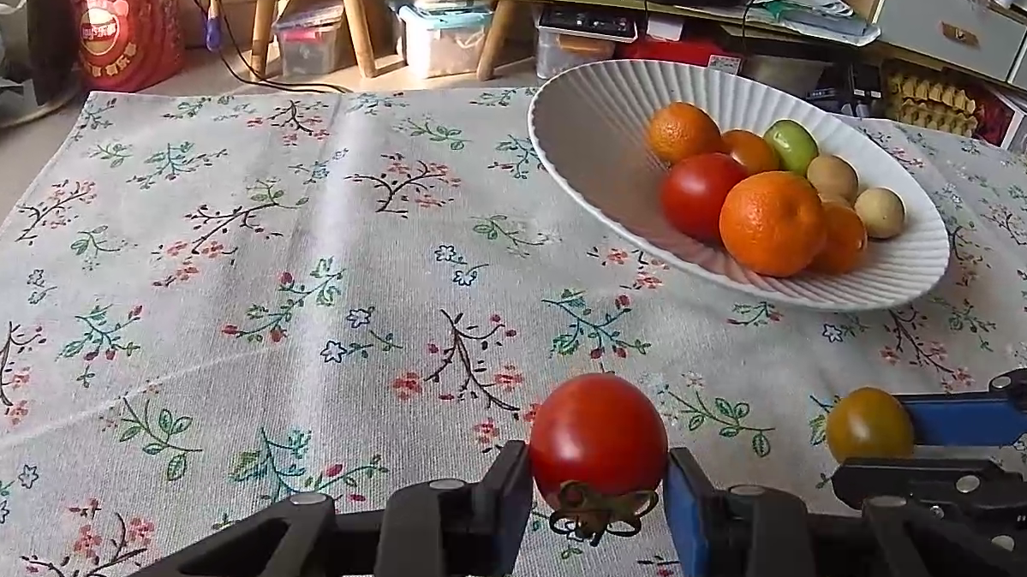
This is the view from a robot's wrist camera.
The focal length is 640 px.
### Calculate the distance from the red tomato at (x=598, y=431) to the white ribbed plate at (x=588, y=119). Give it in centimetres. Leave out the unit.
20.1

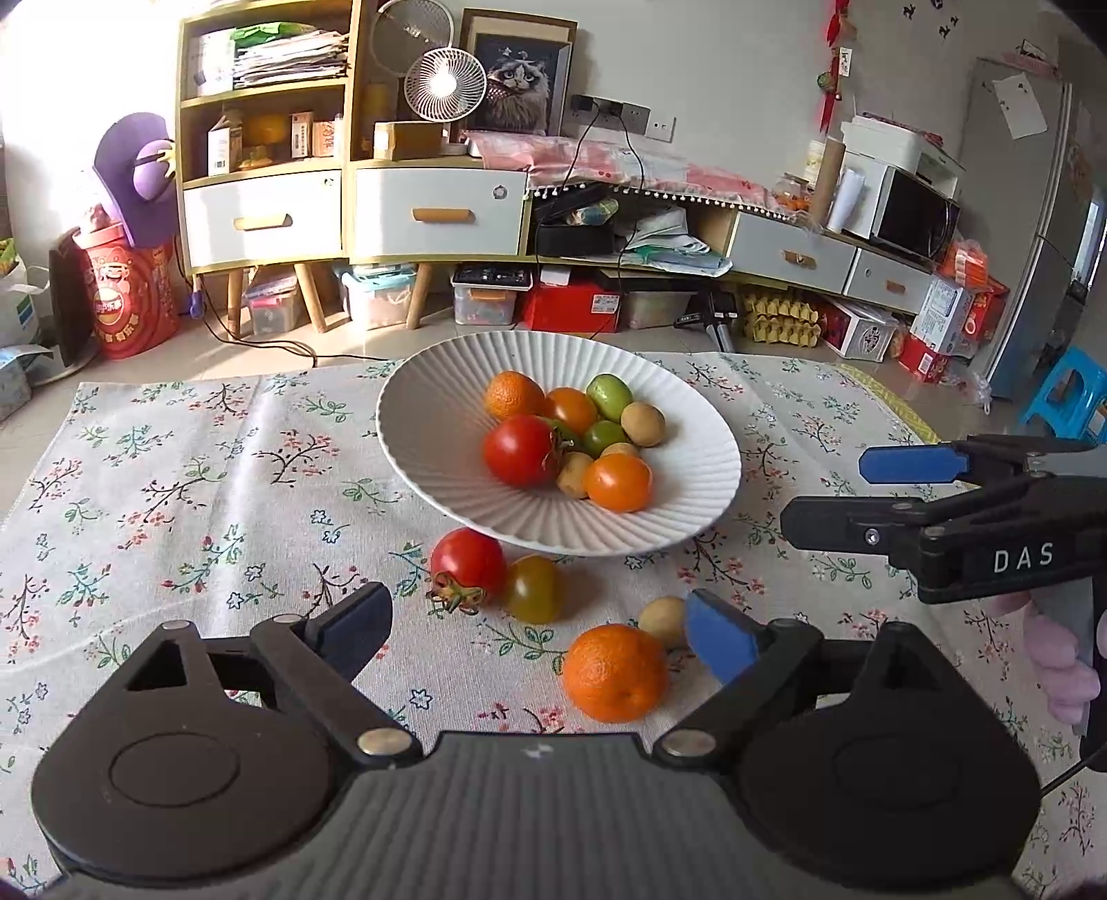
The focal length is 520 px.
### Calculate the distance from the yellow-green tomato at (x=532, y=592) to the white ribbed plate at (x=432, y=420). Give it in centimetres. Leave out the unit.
12.0

